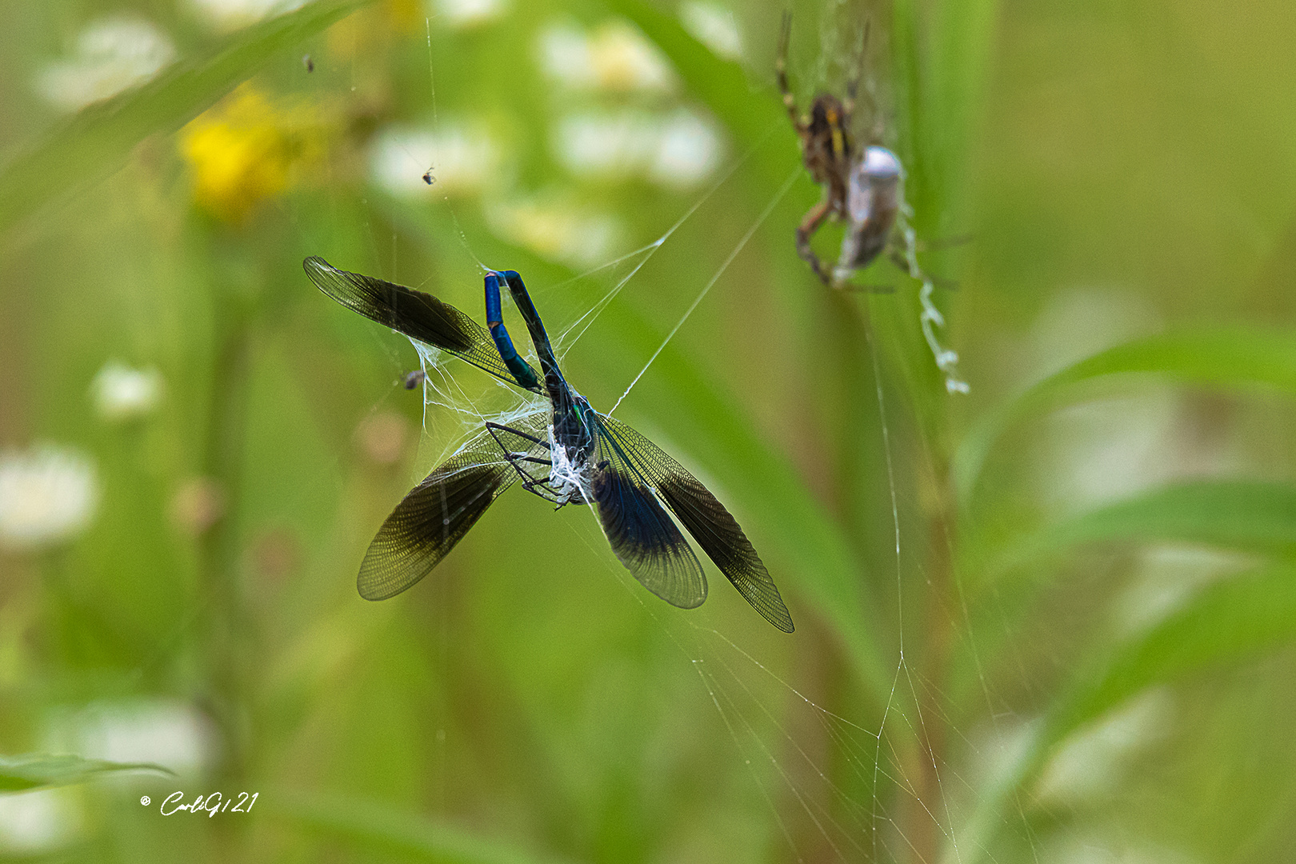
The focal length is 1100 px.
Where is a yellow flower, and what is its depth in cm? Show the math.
Location: (242, 153)
Edge pixels: (204, 207), (273, 106)
Span in pixels = √((273 − 204)² + (207 − 106)²) = 122 px
Physical span ≈ 2.0 cm
Distance from the camera = focal length × physical span ÷ span in pixels = 1100 × 2.0 ÷ 122 = 18.0 cm
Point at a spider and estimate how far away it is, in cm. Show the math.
Location: (842, 177)
Edge pixels: (788, 14), (866, 265)
Span in pixels = √((866 − 788)² + (265 − 14)²) = 263 px
Physical span ≈ 3.1 cm
Distance from the camera = focal length × physical span ÷ span in pixels = 1100 × 3.1 ÷ 263 = 13.0 cm
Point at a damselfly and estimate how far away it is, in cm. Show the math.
Location: (546, 462)
Edge pixels: (305, 265), (791, 622)
Span in pixels = √((791 − 305)² + (622 − 265)²) = 603 px
Physical span ≈ 5.8 cm
Distance from the camera = focal length × physical span ÷ span in pixels = 1100 × 5.8 ÷ 603 = 10.6 cm
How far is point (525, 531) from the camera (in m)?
0.253
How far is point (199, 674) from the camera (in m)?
0.195
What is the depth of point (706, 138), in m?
0.226
